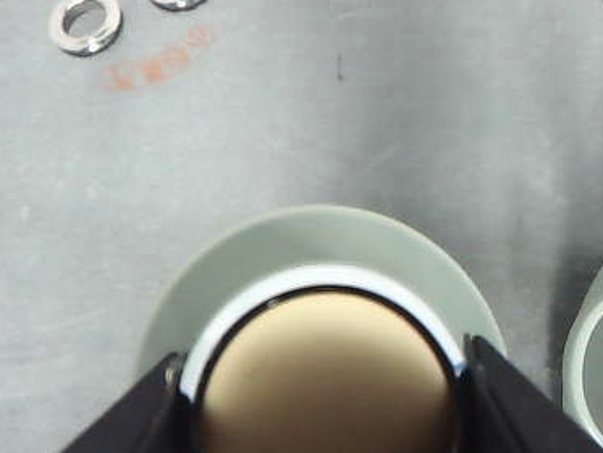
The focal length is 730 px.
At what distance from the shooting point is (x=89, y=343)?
421 mm

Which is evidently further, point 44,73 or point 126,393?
point 44,73

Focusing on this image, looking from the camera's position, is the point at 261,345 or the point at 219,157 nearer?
the point at 261,345

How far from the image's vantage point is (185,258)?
16.73 inches

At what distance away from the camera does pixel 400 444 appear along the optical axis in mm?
105

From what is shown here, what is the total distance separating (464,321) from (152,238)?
1.032 ft

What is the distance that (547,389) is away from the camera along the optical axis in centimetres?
39.5

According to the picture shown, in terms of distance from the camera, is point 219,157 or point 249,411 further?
point 219,157

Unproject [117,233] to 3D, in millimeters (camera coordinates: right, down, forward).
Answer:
(-105, 4, 426)

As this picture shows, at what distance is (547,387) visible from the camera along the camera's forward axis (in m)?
0.395

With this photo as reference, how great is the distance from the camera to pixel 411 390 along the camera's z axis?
0.106 meters

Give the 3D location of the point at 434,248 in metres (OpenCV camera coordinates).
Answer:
(0.025, 0.004, 0.137)

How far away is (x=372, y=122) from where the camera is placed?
425mm

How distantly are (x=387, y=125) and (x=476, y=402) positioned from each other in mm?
326

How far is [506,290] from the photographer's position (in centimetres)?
40.5

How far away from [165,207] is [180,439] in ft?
1.063

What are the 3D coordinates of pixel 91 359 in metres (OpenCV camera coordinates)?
(-0.116, 0.074, 0.421)

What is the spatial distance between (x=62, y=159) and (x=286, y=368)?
355mm

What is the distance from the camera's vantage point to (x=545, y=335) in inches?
15.70

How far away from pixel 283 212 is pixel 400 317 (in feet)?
0.106

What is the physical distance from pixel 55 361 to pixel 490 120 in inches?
11.06
